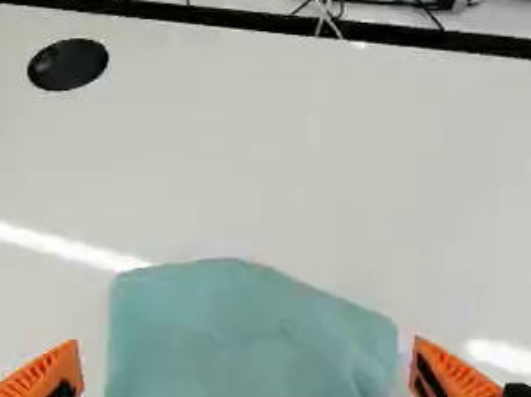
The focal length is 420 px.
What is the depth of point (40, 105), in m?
0.408
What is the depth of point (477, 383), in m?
0.140
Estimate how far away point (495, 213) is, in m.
0.323
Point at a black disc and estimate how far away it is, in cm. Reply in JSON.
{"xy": [68, 63], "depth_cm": 43.8}
